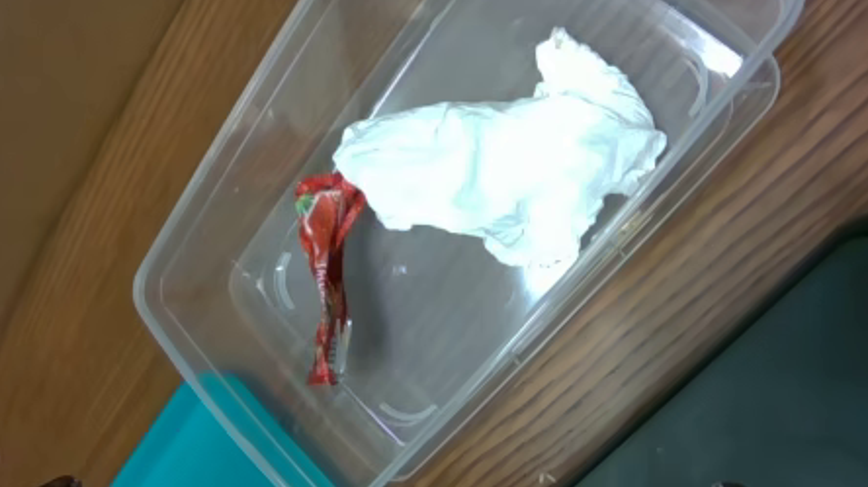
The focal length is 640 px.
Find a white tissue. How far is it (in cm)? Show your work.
Location: (497, 173)
Edge pixels: (387, 228), (645, 108)
Span in the image = sqrt((645 - 387)**2 + (228 - 108)**2) = 285 px
Physical span ~ 15.9 cm
Distance from the camera = focal length * physical span / span in the image = 640 * 15.9 / 285 = 35.7 cm
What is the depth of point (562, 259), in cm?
34.1
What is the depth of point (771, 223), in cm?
31.7
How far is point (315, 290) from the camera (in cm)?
43.2
